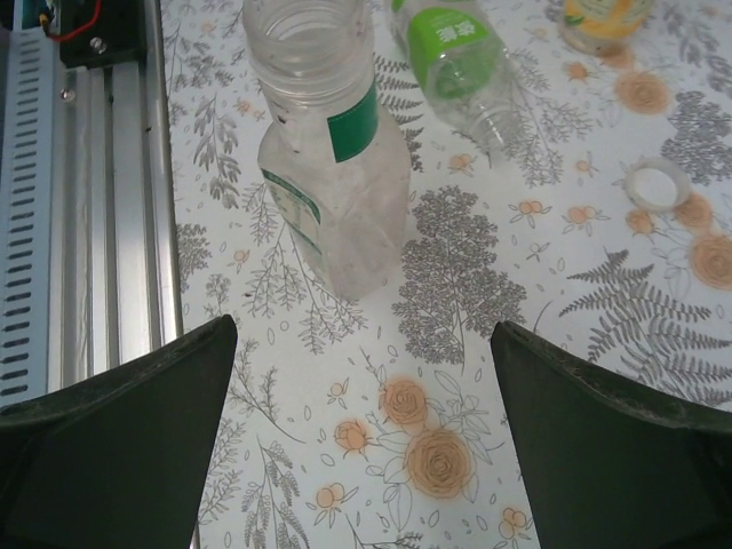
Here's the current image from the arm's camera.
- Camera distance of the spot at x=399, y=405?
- 285 millimeters
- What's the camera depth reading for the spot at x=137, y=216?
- 338 millimeters
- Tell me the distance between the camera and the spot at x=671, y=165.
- 335 millimeters
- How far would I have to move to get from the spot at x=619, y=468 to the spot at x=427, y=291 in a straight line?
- 236 millimeters
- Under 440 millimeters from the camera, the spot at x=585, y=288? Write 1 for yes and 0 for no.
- 1
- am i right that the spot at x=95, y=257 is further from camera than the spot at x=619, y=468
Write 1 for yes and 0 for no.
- 1
